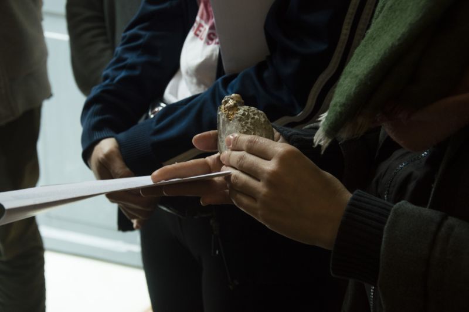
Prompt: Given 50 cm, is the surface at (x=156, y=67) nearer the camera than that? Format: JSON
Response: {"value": false}

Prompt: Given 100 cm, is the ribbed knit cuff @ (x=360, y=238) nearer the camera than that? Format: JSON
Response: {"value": true}

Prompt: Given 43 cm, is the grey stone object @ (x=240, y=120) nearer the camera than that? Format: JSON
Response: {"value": false}

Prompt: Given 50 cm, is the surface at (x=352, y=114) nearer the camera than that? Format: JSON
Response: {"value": false}

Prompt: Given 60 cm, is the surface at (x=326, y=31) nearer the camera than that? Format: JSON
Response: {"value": false}

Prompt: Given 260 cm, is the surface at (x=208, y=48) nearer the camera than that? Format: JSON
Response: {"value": true}

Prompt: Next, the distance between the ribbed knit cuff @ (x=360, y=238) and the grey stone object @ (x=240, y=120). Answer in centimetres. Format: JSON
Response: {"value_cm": 21}

